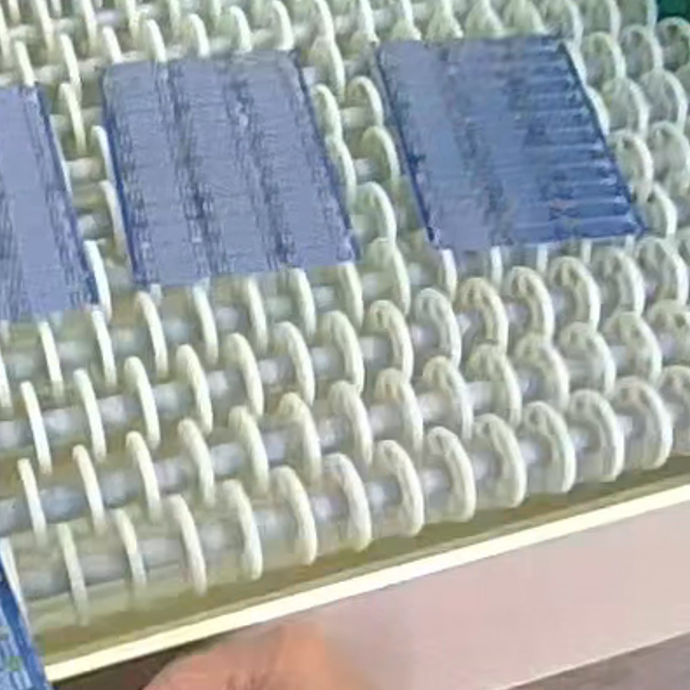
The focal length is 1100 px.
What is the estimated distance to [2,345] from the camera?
477 millimetres

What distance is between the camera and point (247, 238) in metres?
0.522

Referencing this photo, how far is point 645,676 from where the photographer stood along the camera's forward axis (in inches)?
55.86

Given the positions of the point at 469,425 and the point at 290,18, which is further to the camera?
the point at 290,18

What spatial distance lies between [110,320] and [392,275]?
0.142m

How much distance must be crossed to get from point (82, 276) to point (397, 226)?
16.0cm

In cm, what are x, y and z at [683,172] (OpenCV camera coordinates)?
(17.5, -9.0, 61.1)

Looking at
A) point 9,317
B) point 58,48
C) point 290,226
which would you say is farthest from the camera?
point 58,48

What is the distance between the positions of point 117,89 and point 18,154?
0.219 feet

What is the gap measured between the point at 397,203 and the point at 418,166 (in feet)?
0.073

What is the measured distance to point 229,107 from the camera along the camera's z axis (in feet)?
1.867

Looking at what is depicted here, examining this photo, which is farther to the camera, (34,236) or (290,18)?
(290,18)

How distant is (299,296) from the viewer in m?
0.518

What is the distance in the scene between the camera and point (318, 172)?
553mm

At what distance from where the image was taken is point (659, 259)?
1.882ft

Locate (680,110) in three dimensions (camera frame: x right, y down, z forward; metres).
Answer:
(0.179, -0.126, 0.634)

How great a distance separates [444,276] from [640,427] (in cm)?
11.4

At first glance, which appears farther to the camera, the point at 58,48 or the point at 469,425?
the point at 58,48

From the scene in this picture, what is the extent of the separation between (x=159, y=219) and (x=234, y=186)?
42 millimetres

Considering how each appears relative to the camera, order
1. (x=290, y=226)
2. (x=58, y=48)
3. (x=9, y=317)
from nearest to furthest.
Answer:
1. (x=9, y=317)
2. (x=290, y=226)
3. (x=58, y=48)

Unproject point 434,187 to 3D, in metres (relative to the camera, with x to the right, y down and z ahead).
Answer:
(0.043, -0.078, 0.563)

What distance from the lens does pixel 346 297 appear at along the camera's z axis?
0.527 m

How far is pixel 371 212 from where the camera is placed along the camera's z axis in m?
0.563
